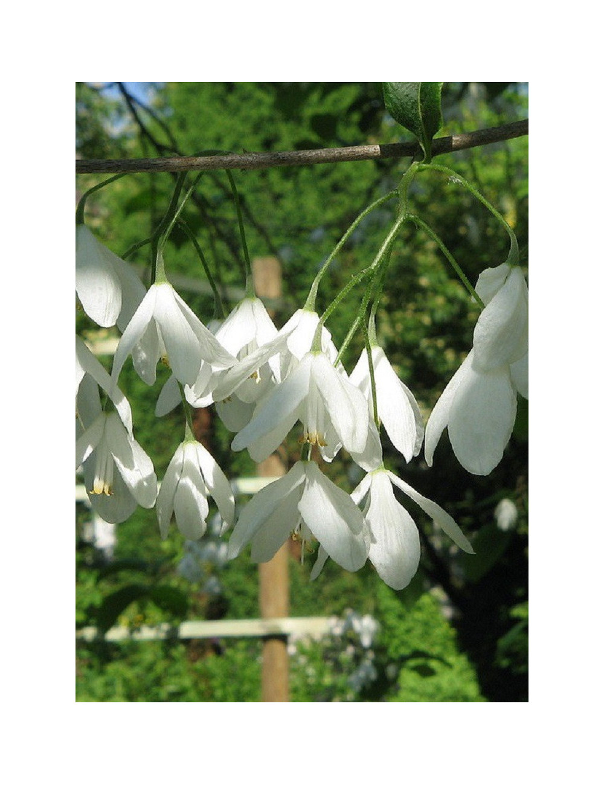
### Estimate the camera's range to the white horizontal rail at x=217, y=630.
2.79 m

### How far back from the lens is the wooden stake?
2.66 m

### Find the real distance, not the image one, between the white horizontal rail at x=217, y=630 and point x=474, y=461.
1.76 m

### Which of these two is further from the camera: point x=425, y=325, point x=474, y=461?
Point x=425, y=325

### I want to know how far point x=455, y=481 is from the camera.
2.86 m

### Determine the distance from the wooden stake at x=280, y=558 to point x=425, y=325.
0.62 m

